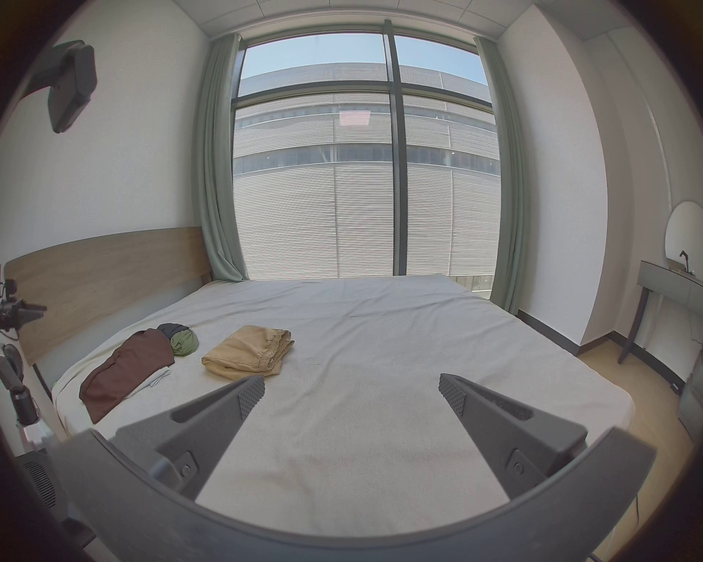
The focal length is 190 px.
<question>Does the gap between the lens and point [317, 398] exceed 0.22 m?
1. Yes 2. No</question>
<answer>1. Yes</answer>
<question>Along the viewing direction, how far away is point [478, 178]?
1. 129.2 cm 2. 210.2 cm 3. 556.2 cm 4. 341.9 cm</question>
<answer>1. 129.2 cm</answer>
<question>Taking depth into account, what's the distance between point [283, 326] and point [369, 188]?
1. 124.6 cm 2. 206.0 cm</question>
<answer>1. 124.6 cm</answer>
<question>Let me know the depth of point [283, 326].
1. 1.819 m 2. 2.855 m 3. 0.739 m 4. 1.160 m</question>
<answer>3. 0.739 m</answer>
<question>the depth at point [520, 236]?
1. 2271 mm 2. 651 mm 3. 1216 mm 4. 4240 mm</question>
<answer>3. 1216 mm</answer>
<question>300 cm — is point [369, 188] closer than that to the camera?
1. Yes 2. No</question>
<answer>1. Yes</answer>
